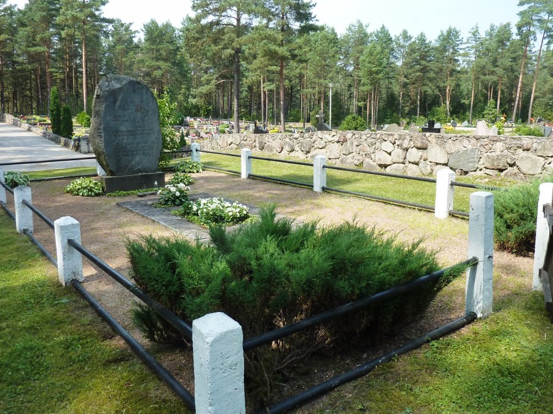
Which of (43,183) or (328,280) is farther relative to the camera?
(43,183)

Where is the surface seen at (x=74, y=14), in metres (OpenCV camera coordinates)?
(-19.24, -18.44, 43.10)

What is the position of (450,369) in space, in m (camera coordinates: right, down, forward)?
(1.19, 1.12, 3.11)

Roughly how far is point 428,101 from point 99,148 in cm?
6757

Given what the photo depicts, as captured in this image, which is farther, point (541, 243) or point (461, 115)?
point (461, 115)

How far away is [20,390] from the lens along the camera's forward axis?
296 centimetres

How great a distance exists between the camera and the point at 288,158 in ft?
57.2

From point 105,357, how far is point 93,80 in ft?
235

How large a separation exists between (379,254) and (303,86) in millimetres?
67257

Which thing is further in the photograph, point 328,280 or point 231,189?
point 231,189

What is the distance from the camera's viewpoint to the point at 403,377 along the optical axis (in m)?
3.00

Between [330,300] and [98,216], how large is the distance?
637cm

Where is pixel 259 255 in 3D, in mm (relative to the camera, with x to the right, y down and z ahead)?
(-109, 323, 2988)

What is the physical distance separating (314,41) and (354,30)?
32.0ft

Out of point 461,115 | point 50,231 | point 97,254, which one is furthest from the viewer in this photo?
point 461,115

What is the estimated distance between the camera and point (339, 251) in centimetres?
308

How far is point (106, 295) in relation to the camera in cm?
460

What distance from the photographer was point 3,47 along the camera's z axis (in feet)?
187

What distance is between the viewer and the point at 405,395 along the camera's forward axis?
9.23 ft

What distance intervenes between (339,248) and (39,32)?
6016 centimetres

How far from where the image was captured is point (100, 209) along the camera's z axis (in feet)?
28.9

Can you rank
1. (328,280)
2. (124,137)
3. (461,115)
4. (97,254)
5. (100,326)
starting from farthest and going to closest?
(461,115) > (124,137) > (97,254) > (100,326) > (328,280)

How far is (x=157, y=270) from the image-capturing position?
2.84 metres
